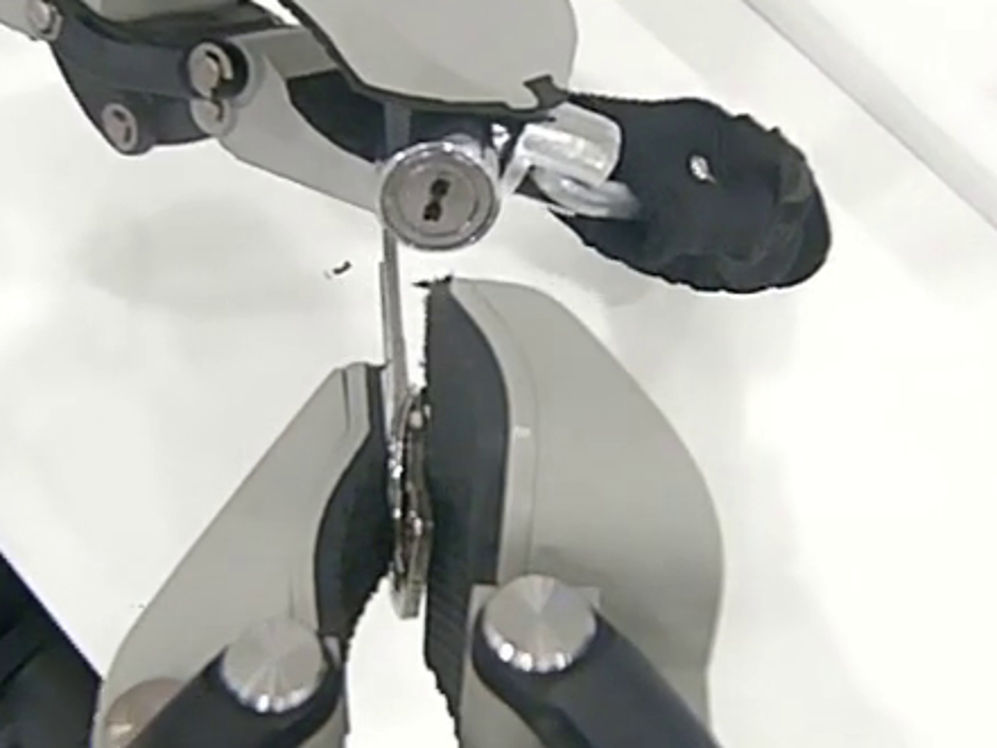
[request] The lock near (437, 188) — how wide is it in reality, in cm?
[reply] 1.8 cm
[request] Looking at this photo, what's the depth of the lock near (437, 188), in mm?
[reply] 161 mm
